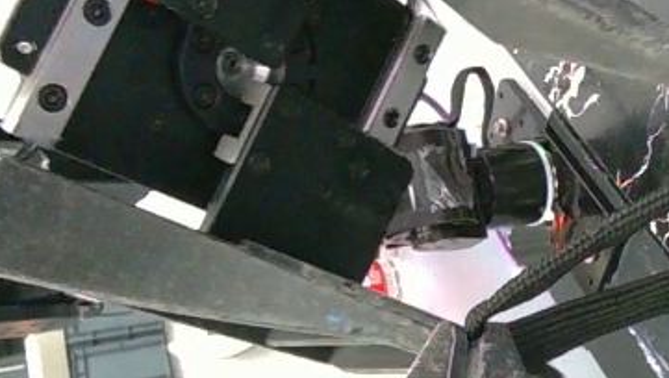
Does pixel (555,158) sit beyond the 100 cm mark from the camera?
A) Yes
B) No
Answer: B) No
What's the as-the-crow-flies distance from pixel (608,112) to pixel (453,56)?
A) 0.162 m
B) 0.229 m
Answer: B) 0.229 m
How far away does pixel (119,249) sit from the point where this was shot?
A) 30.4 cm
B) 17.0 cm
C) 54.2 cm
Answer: B) 17.0 cm
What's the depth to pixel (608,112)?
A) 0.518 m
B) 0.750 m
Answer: A) 0.518 m
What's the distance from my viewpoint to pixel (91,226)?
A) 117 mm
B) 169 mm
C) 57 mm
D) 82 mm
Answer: B) 169 mm
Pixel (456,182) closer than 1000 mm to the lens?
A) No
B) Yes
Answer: B) Yes
